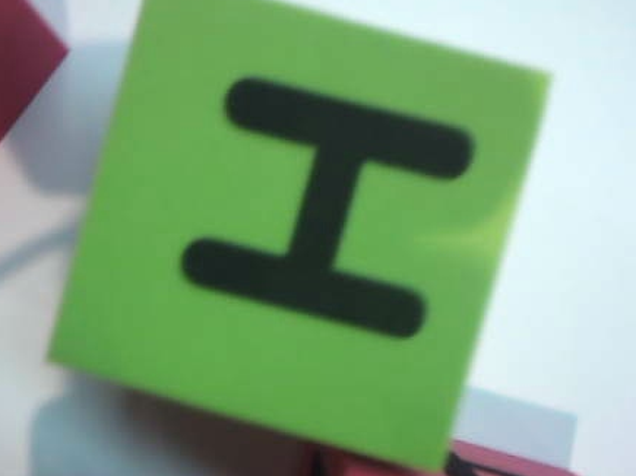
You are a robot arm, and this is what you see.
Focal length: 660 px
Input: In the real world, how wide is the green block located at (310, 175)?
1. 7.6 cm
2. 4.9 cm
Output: 2
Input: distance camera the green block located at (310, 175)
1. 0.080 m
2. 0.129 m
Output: 1
